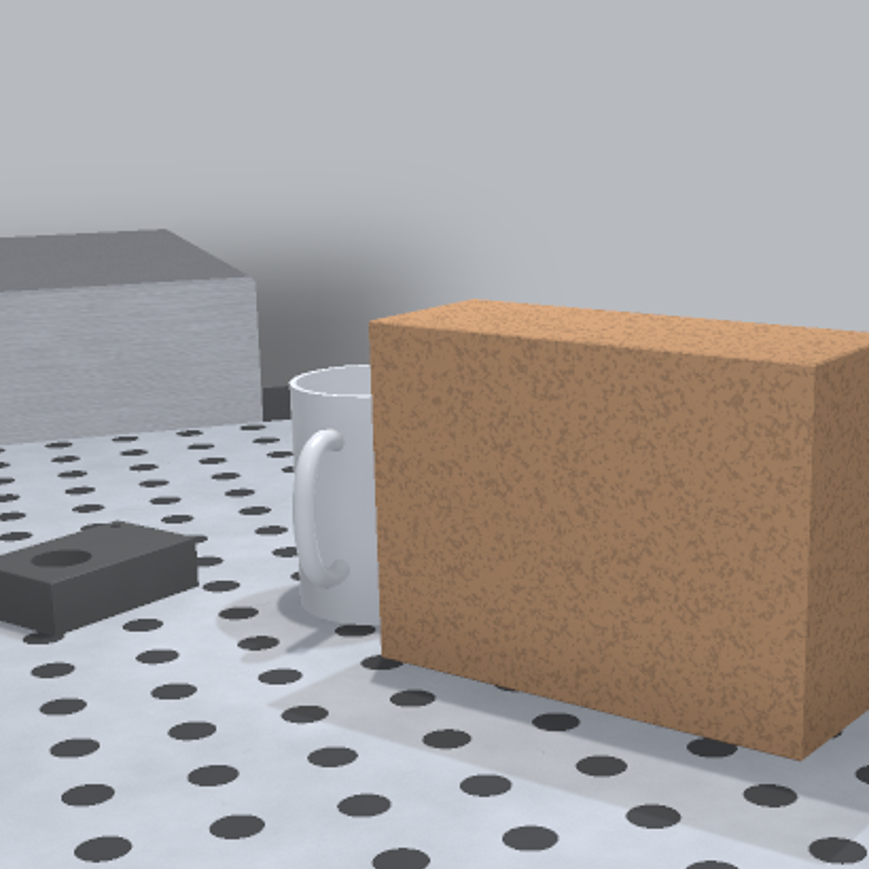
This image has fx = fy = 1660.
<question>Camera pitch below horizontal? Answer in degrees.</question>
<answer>approx. 13 deg</answer>
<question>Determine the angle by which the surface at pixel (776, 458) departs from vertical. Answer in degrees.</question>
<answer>approx. 0 deg</answer>
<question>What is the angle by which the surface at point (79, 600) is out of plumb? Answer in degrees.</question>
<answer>approx. 0 deg</answer>
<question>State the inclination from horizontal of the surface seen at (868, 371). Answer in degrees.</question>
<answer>approx. 90 deg</answer>
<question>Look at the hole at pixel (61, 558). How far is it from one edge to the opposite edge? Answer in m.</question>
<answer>approx. 0.031 meters</answer>
